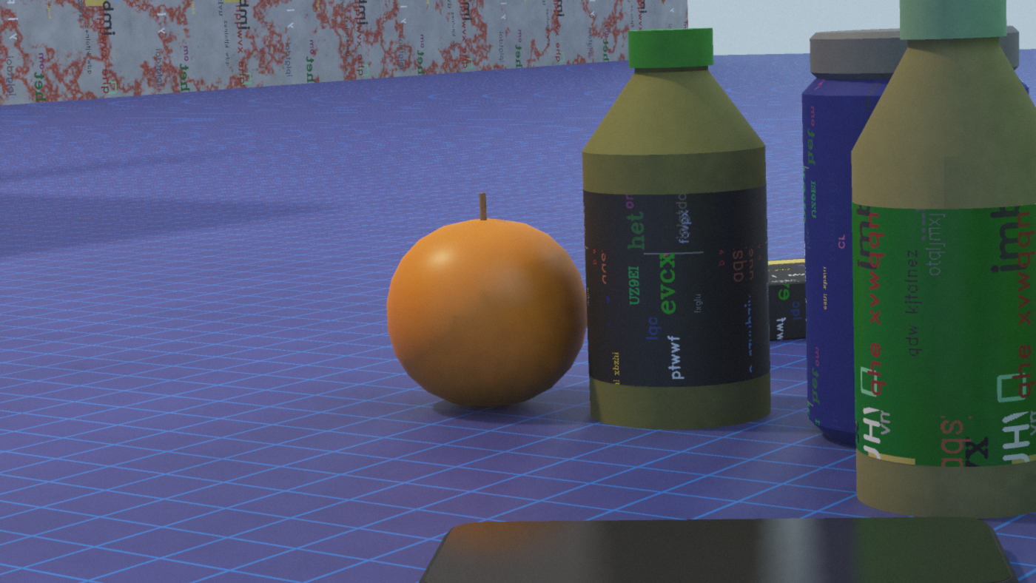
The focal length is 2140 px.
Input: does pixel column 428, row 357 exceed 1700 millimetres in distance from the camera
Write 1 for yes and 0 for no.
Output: 0
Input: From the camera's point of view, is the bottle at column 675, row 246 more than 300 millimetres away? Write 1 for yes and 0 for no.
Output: 1
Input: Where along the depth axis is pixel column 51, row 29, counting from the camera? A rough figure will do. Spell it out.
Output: Four thousand two hundred thirty-four millimetres
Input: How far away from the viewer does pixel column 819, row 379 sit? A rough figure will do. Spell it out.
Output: Seven hundred ten millimetres
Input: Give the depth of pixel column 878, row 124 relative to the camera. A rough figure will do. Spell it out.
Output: Six hundred nine millimetres
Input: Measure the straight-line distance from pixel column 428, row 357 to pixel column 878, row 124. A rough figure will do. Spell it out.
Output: Two hundred twenty-five millimetres
